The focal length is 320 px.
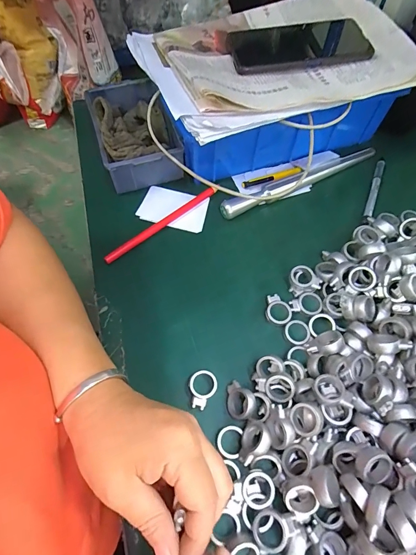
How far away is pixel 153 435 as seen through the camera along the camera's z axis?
191mm

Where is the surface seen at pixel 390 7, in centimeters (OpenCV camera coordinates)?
(22.6, -33.3, 39.9)

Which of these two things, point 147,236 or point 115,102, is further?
point 115,102

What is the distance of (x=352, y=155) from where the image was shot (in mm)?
430

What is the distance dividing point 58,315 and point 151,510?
0.148 metres

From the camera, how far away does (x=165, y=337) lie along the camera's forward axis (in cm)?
33.3

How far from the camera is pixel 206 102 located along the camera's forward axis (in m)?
0.314

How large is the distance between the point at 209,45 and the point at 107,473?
1.468 ft

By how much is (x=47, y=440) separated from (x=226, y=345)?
0.577 ft

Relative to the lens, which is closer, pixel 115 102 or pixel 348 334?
pixel 348 334

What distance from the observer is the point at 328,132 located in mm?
417

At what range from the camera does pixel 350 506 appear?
9.70 inches

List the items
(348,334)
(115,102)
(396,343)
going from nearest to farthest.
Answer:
(396,343) → (348,334) → (115,102)

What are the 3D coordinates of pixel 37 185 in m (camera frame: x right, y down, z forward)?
(-0.786, -0.423, 1.484)

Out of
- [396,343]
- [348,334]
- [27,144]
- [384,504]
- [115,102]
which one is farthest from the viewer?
[27,144]

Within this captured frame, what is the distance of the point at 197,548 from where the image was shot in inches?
7.17

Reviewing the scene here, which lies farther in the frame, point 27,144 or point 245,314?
point 27,144

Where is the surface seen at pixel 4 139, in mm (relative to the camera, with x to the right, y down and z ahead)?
(-1041, -706, 1646)

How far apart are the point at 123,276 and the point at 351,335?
248mm

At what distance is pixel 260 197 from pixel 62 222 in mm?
1222

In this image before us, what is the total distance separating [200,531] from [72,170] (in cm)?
171.2

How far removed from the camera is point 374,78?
1.173 feet

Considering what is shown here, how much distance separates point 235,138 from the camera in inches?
15.04
